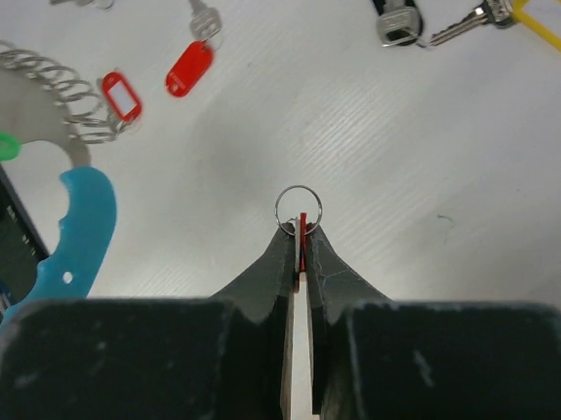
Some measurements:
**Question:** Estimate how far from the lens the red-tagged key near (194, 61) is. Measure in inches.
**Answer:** about 11.1 in

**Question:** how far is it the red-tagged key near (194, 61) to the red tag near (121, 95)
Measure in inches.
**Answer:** about 3.1 in

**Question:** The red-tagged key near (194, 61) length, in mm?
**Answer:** about 48 mm

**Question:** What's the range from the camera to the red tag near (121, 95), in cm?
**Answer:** about 31.2 cm

